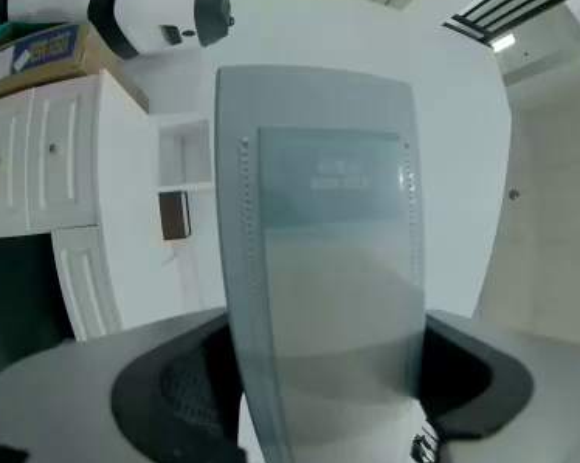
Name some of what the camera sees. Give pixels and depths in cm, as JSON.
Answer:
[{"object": "board", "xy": [462, 189], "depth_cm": 145.9}]

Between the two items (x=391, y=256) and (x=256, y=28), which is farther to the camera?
(x=256, y=28)

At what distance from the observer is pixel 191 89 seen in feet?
3.310

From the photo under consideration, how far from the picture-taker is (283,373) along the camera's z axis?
8.0 centimetres

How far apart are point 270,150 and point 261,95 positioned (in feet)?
0.065

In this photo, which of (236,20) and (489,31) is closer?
(236,20)

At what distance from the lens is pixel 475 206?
151.3 centimetres

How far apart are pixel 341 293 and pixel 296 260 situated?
0.063 feet

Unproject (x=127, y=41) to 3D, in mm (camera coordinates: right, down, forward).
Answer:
(-697, -738, 686)

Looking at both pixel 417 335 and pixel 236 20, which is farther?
pixel 236 20

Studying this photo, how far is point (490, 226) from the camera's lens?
62.80 inches

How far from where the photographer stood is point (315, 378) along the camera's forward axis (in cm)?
8.1

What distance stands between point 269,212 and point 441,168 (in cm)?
173.5

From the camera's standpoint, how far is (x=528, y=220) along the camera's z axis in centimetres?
260.8

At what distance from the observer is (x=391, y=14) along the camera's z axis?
1159mm

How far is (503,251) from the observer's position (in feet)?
10.022

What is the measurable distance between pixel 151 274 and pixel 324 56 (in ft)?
4.578

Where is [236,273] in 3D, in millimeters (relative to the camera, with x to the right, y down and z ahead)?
(-17, 14, 76)
